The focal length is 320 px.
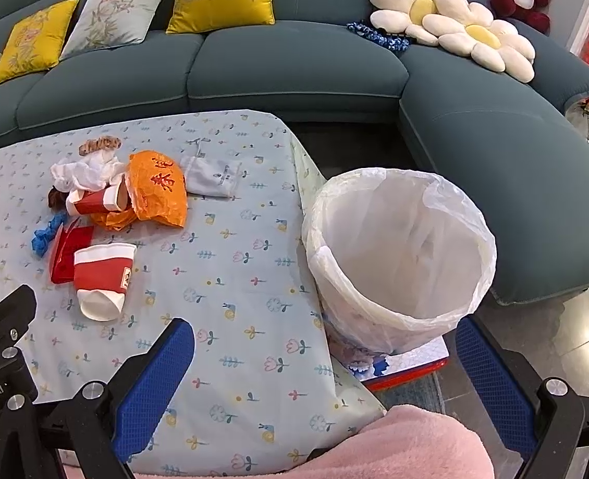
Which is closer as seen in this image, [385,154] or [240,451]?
[240,451]

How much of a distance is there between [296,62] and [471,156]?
584 millimetres

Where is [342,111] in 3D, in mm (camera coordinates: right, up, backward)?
(151, 416, -987)

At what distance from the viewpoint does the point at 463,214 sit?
1.346ft

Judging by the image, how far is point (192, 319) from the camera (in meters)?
0.338

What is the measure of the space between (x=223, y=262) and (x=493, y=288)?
0.499 meters

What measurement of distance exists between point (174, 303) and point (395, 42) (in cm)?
115.0

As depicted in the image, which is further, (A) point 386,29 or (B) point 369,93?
(A) point 386,29

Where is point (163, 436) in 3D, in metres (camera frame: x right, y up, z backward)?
(-0.133, -0.192, -0.257)

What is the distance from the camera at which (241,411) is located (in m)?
0.282

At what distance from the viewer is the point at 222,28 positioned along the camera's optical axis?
1.031 meters

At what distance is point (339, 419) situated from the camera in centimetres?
28.9

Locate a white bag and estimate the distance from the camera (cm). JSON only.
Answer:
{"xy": [397, 254], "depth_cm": 54.6}

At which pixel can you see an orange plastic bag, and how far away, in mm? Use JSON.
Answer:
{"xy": [155, 189], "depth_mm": 398}

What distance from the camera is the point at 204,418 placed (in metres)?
0.274

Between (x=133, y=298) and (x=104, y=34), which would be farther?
(x=104, y=34)

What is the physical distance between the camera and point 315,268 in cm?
35.7

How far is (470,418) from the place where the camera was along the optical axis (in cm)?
64.4

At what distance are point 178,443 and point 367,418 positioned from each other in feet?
0.673
